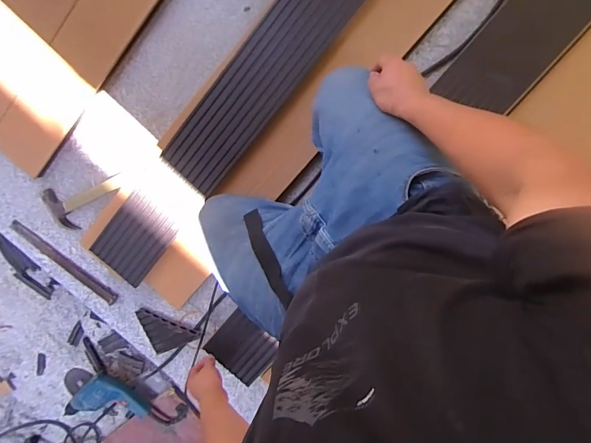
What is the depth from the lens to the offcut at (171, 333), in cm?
98.1
